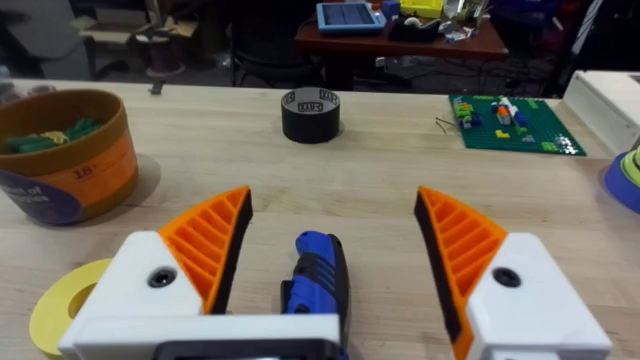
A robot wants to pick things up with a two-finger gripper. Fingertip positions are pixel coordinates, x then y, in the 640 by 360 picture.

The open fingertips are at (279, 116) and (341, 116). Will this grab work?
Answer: Yes

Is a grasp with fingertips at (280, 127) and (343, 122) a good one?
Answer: Yes

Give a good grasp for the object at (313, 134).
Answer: [[279, 116], [341, 116]]

